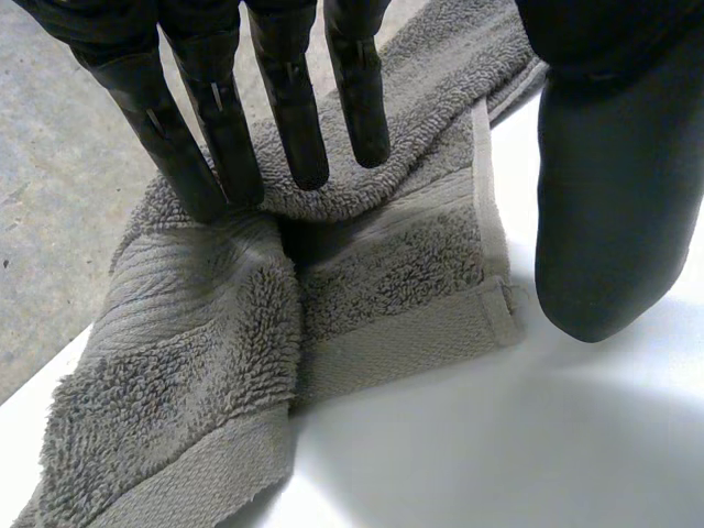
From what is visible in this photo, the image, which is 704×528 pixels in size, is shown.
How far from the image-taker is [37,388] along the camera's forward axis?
406mm

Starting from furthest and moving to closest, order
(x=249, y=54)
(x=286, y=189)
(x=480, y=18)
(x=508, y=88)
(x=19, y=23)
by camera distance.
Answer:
(x=249, y=54) > (x=19, y=23) > (x=480, y=18) > (x=508, y=88) > (x=286, y=189)

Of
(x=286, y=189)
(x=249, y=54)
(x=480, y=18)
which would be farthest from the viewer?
(x=249, y=54)

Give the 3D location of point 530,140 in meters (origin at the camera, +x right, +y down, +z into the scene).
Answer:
(0.076, -0.055, 0.184)

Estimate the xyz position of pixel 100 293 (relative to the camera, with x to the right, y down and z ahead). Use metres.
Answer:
(-0.282, 0.029, 0.480)

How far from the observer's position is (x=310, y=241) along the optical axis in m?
0.20

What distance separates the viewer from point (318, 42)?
606 mm

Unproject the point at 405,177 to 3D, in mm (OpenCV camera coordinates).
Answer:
(25, -43, 207)

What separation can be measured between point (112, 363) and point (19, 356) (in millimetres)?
418

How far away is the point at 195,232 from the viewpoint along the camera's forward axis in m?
0.15

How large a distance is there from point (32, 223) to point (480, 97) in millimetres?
457

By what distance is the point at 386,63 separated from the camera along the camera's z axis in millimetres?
277

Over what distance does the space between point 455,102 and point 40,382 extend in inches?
17.87

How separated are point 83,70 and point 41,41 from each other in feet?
0.13

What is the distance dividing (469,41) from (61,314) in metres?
0.47

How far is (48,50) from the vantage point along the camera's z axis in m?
0.44

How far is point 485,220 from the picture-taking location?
148 mm

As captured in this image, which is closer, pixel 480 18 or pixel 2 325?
pixel 480 18

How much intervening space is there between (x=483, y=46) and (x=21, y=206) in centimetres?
46.0

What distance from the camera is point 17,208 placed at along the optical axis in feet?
1.42

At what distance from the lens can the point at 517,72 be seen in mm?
219

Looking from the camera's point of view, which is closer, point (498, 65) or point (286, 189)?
point (286, 189)

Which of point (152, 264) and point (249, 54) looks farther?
point (249, 54)
